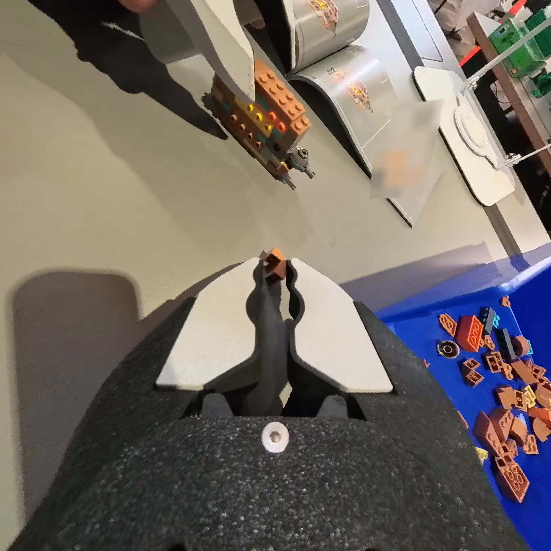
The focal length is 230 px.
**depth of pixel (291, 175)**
19.0 cm

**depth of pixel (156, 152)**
14.6 cm

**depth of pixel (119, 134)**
13.9 cm

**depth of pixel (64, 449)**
9.8 cm

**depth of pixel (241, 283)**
10.5 cm

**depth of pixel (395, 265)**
21.9 cm

